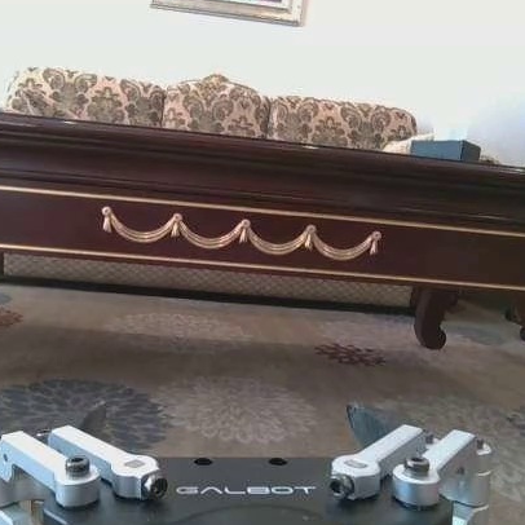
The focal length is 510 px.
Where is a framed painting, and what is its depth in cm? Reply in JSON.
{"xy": [251, 1], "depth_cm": 264.6}
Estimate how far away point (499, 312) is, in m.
2.371
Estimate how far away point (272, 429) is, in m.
0.950
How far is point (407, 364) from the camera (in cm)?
143.5
